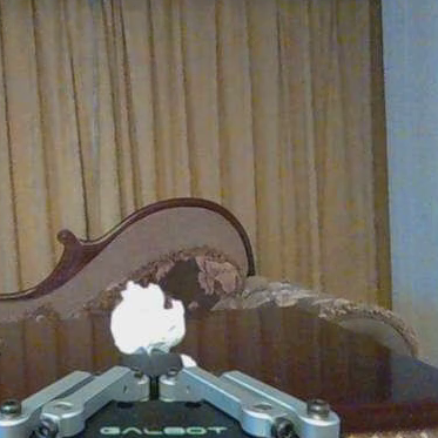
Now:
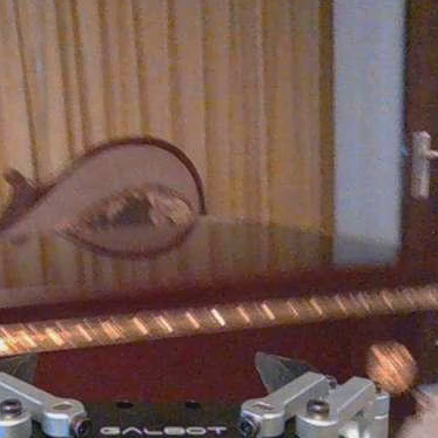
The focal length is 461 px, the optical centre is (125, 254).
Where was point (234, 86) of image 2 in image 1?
[283, 144]
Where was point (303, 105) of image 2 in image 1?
[355, 162]
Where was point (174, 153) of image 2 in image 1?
[222, 213]
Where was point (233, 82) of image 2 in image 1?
[282, 141]
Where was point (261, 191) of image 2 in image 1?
[312, 249]
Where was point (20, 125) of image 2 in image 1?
[74, 183]
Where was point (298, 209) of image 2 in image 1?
[352, 267]
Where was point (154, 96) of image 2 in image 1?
[203, 155]
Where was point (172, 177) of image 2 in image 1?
[219, 238]
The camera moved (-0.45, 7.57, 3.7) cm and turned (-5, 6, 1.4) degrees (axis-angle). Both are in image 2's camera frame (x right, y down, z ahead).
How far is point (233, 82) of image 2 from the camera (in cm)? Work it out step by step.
Same point in image 1: (282, 141)
Lens distortion: small
Without the rotation = (282, 141) rotated by (5, -6, -1.4) degrees = (230, 98)
Shift in y = 98 − 82 = 16 px
Pixels from centre = 98 − 254 = -156 px
Depth = (focal length × move down − pixels from centre × move ahead) / shift = (461 × 7.57 − (-156) × 3.7) / 16 = (3489.77 − (-577.2)) / 16 = 4066.97 / 16 = 254.2 cm
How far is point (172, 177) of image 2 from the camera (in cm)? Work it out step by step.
Same point in image 1: (219, 238)
Lens distortion: small
Without the rotation = (219, 238) rotated by (5, -6, -1.4) degrees = (169, 196)
Shift in y = 196 − 177 = 19 px
Pixels from centre = 196 − 254 = -58 px
Depth = (focal length × move down − pixels from centre × move ahead) / shift = (461 × 7.57 − (-58) × 3.7) / 19 = (3489.77 − (-214.6)) / 19 = 3704.37 / 19 = 195.0 cm
